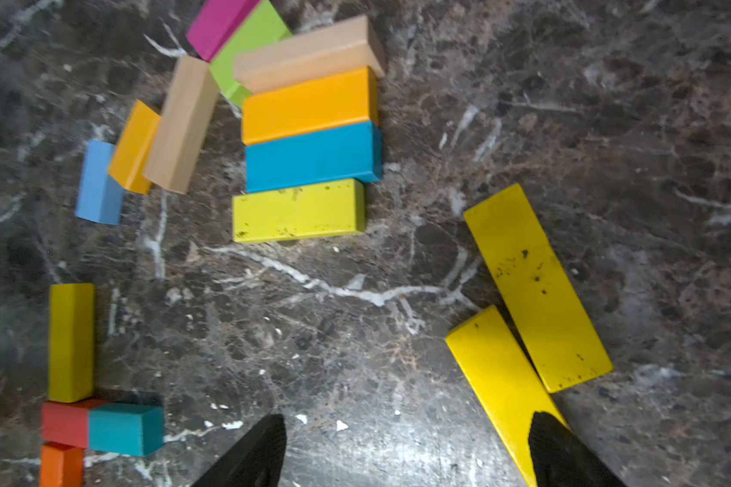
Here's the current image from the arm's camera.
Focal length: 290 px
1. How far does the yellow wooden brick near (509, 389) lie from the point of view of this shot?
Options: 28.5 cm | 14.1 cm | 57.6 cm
14.1 cm
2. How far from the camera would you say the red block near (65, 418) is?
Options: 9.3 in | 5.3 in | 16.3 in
9.3 in
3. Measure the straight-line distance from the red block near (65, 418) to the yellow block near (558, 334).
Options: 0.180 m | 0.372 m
0.372 m
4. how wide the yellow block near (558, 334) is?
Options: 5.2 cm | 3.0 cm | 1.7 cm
3.0 cm
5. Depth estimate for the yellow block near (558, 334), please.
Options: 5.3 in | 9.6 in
5.3 in
